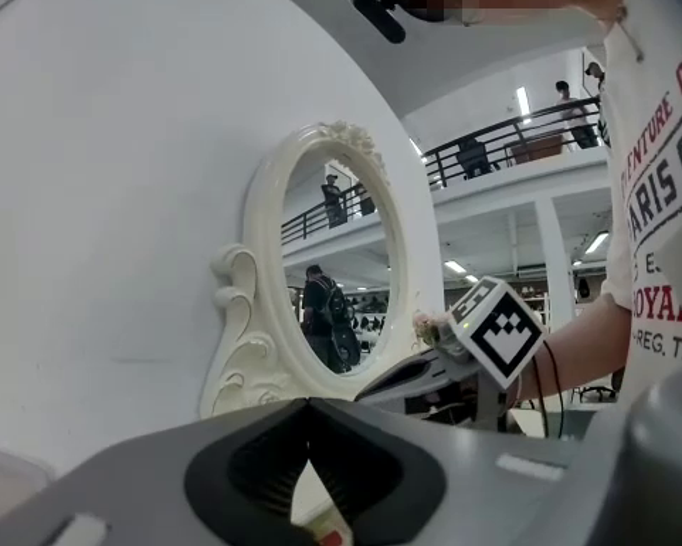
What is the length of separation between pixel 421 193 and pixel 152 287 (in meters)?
1.185

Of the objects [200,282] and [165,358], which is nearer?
[165,358]

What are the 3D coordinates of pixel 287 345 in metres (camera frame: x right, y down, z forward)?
(-0.082, 0.112, 0.311)

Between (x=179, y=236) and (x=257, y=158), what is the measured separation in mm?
224

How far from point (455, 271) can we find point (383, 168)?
536.7cm

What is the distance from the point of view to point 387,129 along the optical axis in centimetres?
96.0

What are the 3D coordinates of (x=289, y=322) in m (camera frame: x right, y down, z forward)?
(-0.079, 0.077, 0.320)

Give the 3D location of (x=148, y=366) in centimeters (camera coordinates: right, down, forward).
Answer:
(-24.9, 11.9, 19.6)

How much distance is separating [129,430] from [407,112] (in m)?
5.002

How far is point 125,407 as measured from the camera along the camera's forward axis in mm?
158

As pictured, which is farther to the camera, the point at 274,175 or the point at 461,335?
the point at 274,175

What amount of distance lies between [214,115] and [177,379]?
1.545 ft

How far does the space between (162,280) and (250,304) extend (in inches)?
5.13

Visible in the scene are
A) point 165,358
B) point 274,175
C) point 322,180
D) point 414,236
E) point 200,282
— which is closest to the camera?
point 165,358

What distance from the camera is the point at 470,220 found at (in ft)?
9.838

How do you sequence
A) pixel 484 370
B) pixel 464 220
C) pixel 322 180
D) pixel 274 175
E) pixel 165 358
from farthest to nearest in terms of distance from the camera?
pixel 464 220
pixel 322 180
pixel 274 175
pixel 165 358
pixel 484 370

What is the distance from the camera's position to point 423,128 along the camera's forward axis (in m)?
3.674

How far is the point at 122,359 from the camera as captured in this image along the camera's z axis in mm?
174

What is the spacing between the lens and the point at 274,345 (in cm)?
29.8

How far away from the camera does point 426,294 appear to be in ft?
2.684

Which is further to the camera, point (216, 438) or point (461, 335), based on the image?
point (461, 335)

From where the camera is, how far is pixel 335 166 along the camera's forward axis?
0.575 m

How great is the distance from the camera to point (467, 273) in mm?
5371
